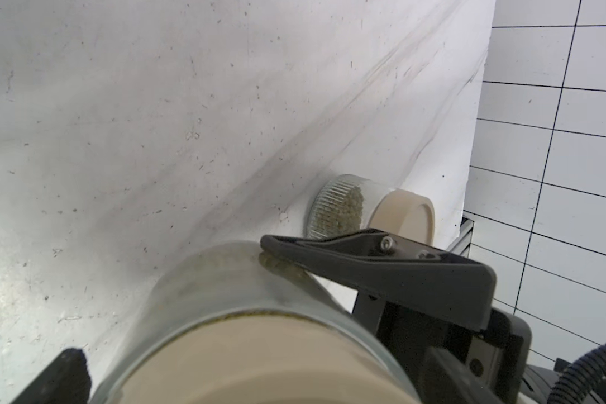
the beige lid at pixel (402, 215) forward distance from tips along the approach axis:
0.154 m
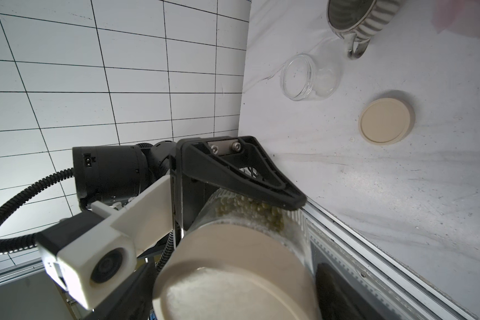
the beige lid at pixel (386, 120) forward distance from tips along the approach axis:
0.271 m
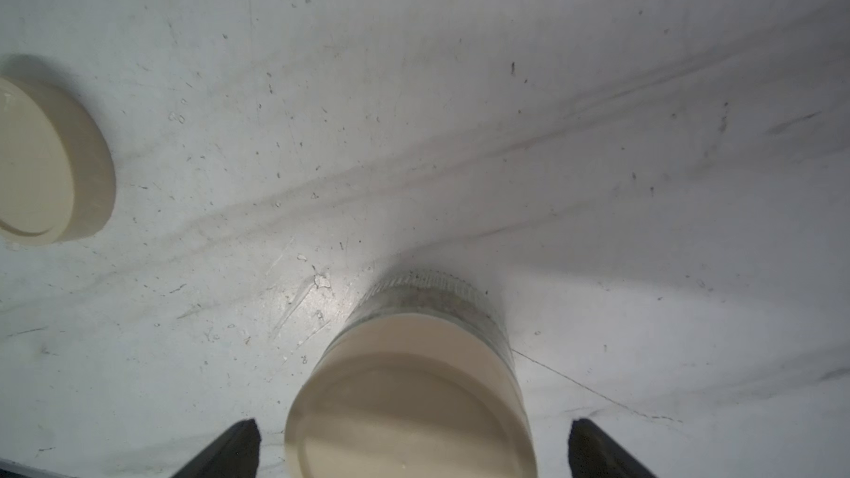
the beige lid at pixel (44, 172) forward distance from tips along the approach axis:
0.094 m
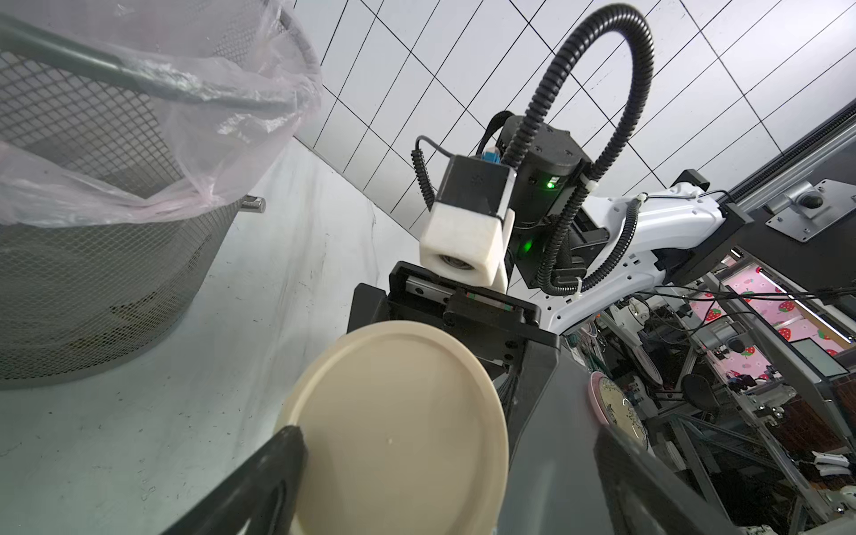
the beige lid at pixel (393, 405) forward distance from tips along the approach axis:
0.012 m
